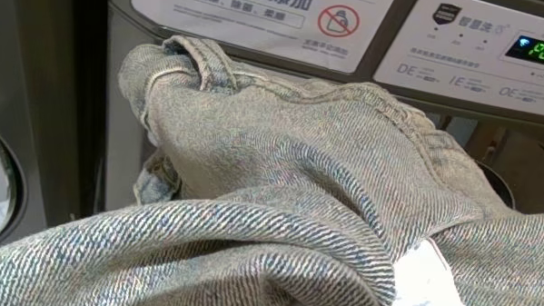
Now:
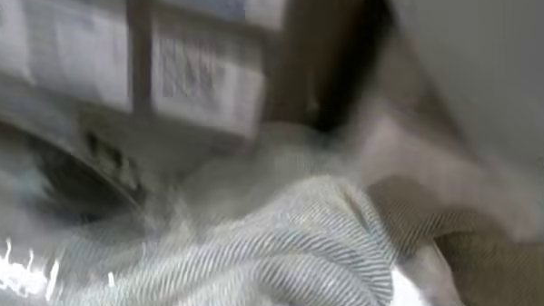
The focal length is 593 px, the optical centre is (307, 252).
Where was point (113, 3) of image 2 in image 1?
out of view
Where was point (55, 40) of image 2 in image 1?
out of view
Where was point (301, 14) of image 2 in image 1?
out of view
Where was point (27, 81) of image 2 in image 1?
out of view
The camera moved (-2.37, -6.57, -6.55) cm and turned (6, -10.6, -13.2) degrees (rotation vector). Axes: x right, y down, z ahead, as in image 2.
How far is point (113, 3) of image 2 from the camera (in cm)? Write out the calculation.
Match in image 1: out of view, so can't triangulate
Depth by eye ≈ 48.4 cm
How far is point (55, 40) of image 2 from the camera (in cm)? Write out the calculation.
Match in image 1: out of view, so can't triangulate
Depth by eye ≈ 53.1 cm
